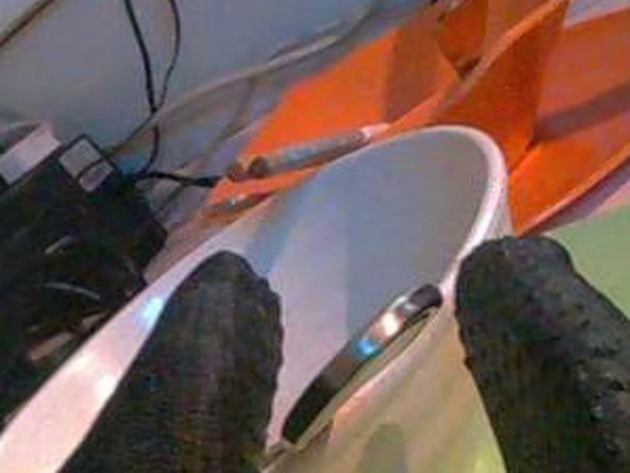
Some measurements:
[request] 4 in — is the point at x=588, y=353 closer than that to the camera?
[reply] yep
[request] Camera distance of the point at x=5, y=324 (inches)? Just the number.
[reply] 18.6
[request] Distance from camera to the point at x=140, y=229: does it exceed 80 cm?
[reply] nope
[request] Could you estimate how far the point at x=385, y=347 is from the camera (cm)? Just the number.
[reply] 11.4
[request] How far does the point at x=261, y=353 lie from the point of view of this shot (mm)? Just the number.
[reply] 91
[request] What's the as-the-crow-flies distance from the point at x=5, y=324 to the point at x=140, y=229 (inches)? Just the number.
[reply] 6.7
